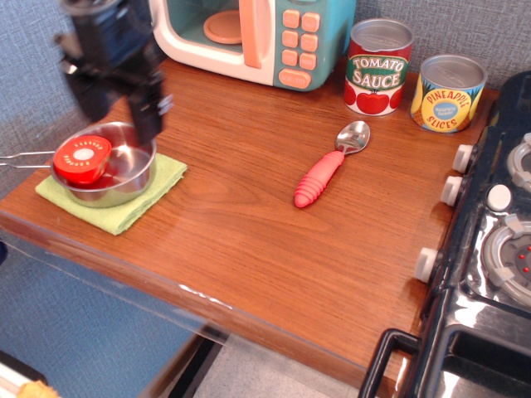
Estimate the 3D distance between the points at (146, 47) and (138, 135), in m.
0.065
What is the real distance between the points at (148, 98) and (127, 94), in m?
0.025
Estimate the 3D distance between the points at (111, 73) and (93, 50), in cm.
3.1
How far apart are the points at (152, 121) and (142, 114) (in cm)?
2.5
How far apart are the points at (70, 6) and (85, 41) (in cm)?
3.2
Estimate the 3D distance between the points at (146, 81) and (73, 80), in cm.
6.5
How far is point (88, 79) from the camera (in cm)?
38.5
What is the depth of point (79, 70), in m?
0.378
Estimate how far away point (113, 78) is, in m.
0.371
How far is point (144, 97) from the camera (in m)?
0.351
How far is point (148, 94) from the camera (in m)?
0.354
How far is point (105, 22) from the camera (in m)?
0.328
